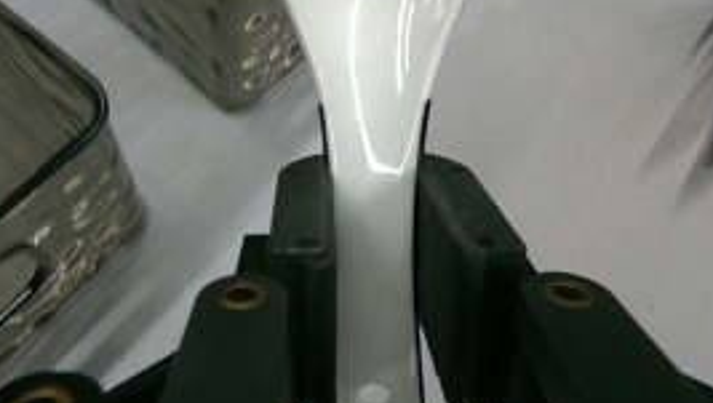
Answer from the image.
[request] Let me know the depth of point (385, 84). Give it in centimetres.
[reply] 8.4 centimeters
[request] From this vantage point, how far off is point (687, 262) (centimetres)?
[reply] 21.9 centimeters
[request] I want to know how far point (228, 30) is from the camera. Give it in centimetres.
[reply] 15.8 centimeters
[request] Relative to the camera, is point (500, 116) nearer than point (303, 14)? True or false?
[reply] false
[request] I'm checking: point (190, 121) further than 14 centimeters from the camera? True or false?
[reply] true
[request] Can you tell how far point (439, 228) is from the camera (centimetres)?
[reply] 8.2 centimeters
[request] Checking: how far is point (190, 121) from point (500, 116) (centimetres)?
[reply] 11.8 centimeters
